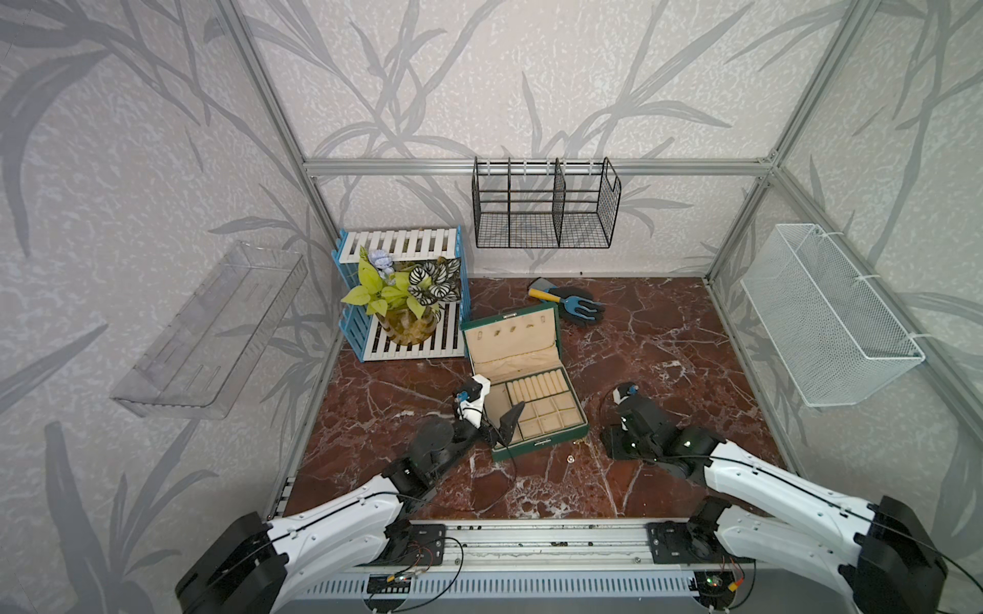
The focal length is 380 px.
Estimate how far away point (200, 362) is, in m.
0.678
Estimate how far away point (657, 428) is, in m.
0.632
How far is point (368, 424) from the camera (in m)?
0.912
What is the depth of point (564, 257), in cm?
122.1
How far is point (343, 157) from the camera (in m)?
0.955
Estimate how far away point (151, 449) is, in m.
0.591
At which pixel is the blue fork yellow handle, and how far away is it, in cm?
(572, 304), 112.8 cm
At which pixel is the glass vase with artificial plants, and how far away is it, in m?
(405, 298), 0.850 m
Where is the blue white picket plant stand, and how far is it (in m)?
(404, 293), 0.851 m
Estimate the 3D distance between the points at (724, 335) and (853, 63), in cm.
66.8
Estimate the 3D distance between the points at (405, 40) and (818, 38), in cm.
84.1
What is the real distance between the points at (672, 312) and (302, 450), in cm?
106.6
